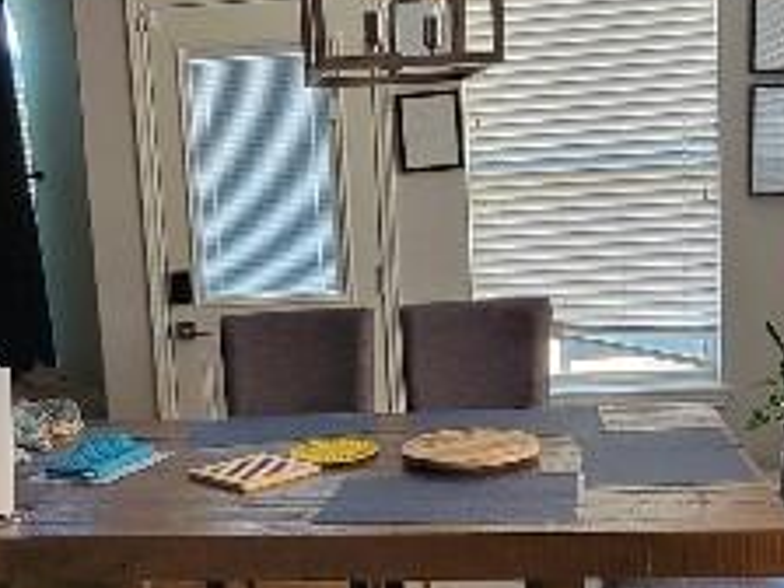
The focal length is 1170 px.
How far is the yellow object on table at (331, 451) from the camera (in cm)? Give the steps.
Endpoints: (293, 450), (379, 450)
Actual span ≈ 17.5 cm
Span in the image = 379 − 293 = 86 px
Depth = focal length × actual span / span in the image = 1170 × 17.5 / 86 = 238.1 cm
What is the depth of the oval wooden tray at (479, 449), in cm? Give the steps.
Endpoints: (401, 451), (540, 451)
Actual span ≈ 26.9 cm
Span in the image = 540 − 401 = 139 px
Depth = focal length × actual span / span in the image = 1170 × 26.9 / 139 = 226.4 cm
